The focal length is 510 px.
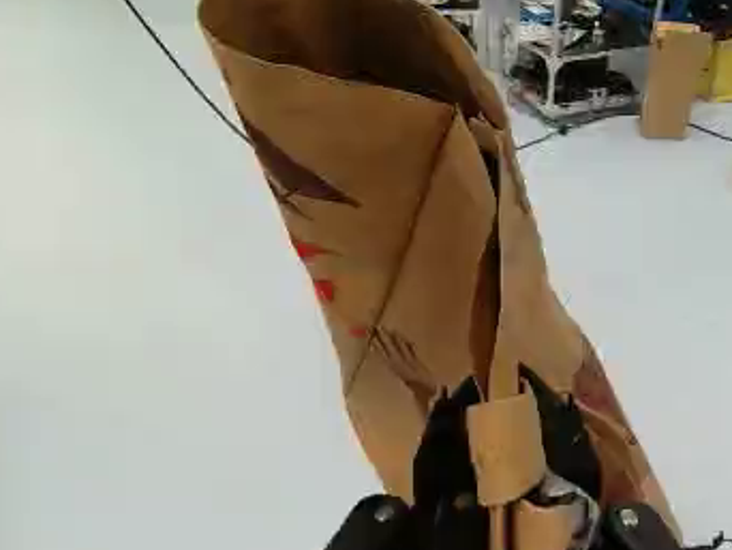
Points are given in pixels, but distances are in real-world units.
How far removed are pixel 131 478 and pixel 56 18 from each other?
420.2 centimetres

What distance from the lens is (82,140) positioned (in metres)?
2.625

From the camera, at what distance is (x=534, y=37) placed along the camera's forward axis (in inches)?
89.45

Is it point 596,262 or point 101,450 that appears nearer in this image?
point 101,450

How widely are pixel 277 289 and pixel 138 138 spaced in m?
1.347

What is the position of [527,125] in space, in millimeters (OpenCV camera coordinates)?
(746, -708, 2302)

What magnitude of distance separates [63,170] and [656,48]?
246.1cm

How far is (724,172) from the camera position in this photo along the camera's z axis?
5.946ft

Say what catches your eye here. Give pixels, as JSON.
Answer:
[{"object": "brown grocery bag", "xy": [369, 178]}]

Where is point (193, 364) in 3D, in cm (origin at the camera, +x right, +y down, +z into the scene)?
(-41.9, 23.0, 144.5)

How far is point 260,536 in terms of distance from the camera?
104.7 cm

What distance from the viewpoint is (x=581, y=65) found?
7.579ft

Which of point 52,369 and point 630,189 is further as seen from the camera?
point 630,189

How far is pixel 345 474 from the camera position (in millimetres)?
1113

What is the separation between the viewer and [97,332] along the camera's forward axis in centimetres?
159.1

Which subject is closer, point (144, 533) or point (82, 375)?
point (144, 533)

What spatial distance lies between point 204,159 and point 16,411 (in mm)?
1250

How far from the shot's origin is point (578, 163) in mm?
1998
